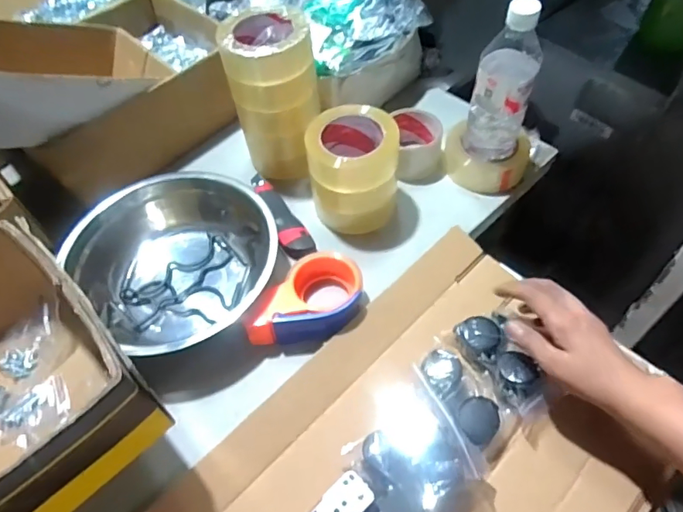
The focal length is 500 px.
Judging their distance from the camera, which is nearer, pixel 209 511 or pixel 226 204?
pixel 209 511

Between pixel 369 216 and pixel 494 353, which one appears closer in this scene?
pixel 494 353

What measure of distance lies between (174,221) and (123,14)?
466mm

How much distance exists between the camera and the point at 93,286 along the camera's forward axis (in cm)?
60.4

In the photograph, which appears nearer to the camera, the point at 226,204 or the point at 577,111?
the point at 226,204

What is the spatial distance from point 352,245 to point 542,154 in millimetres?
316

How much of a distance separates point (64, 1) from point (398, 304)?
765 mm

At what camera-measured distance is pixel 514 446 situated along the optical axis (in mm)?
496

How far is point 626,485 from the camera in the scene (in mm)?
464

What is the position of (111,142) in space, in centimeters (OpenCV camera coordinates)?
(-31.4, -15.5, 67.9)

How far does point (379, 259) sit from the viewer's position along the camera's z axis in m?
0.649

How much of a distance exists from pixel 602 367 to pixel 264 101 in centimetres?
47.5

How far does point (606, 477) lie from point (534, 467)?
0.065 metres

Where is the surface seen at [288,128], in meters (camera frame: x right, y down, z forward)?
(-0.071, -0.168, 0.658)

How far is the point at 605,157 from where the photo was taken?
79.7 centimetres

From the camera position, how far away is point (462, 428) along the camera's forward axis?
473 millimetres

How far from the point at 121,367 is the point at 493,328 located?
379mm

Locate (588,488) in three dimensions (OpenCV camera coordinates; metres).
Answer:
(0.235, 0.221, 0.468)

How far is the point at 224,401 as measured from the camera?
1.745 feet

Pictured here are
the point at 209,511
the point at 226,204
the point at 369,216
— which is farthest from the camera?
the point at 369,216

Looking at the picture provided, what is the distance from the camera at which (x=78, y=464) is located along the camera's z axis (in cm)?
35.8

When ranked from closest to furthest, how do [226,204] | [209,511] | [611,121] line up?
[209,511]
[226,204]
[611,121]

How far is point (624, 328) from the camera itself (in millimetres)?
797
